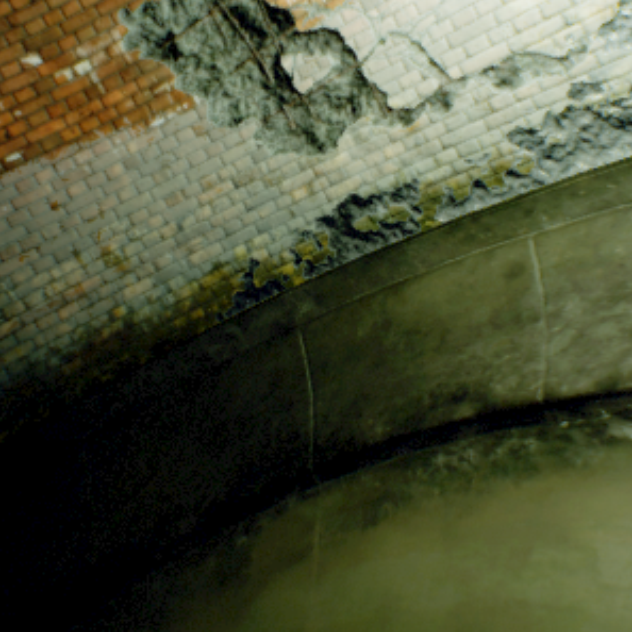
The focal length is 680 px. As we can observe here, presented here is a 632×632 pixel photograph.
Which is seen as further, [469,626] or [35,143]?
[35,143]

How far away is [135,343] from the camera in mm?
4986

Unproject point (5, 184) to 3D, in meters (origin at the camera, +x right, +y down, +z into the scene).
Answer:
(-2.18, -0.94, 4.58)

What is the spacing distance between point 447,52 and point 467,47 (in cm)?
12

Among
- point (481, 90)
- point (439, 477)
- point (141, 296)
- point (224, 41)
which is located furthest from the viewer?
point (141, 296)

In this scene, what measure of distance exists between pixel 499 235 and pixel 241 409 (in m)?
2.01

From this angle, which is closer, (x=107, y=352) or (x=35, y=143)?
(x=35, y=143)

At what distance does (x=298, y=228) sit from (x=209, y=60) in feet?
4.39

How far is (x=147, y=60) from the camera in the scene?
14.9ft

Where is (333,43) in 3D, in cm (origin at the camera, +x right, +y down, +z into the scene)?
(11, -182, 431)

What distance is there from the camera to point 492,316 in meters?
4.04

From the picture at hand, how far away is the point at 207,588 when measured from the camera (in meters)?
3.34

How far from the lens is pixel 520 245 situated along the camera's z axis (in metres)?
4.23

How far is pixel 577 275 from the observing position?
12.6 feet

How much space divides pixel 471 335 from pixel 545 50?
1.71 m

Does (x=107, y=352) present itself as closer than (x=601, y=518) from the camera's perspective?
No

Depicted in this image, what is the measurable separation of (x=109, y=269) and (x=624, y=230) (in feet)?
11.0

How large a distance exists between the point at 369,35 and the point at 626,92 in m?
1.58

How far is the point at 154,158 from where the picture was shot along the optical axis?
4.73 m

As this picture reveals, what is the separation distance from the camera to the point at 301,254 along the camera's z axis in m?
4.93

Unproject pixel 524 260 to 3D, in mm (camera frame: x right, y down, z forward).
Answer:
(1246, -361, 4147)

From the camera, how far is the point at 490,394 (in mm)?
3449

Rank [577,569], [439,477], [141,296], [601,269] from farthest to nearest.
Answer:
[141,296] > [601,269] > [439,477] > [577,569]
